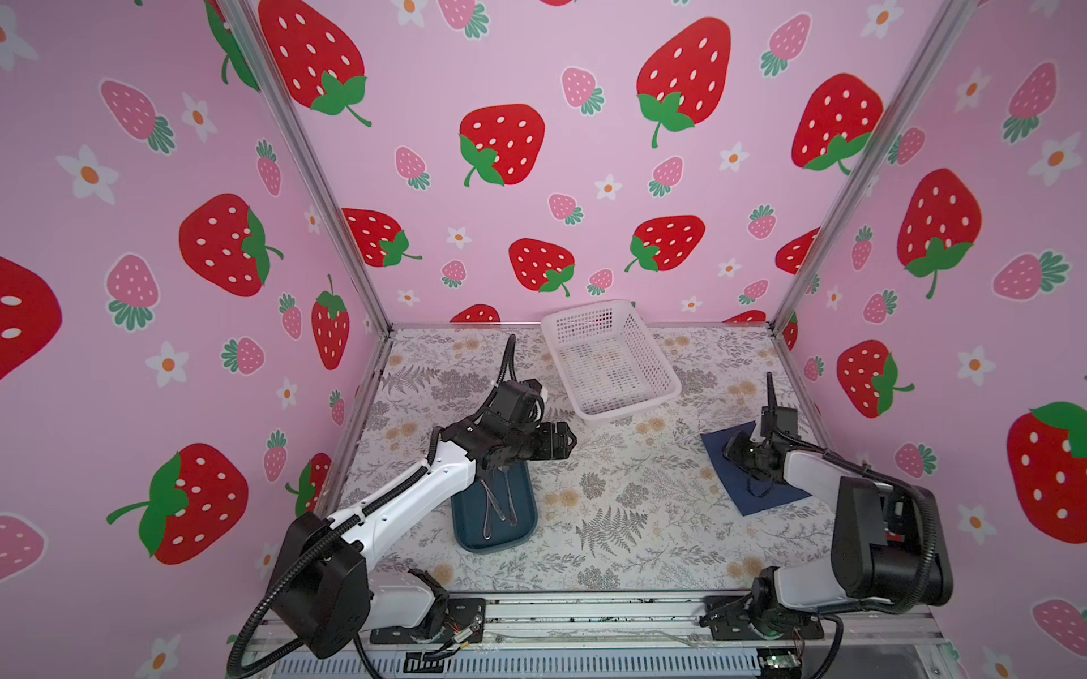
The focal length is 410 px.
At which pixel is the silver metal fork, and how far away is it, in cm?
(491, 503), 89.1 cm
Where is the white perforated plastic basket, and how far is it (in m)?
(610, 365), 1.138 m
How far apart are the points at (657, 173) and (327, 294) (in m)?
0.823
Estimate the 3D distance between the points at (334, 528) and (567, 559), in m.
0.510
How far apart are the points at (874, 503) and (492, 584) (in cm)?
64.8
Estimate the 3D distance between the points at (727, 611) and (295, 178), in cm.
121.7
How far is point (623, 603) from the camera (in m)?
0.787
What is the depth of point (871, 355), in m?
0.902
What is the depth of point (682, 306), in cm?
123.2
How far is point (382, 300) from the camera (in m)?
1.210
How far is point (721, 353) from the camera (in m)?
1.180
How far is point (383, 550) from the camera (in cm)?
46.2
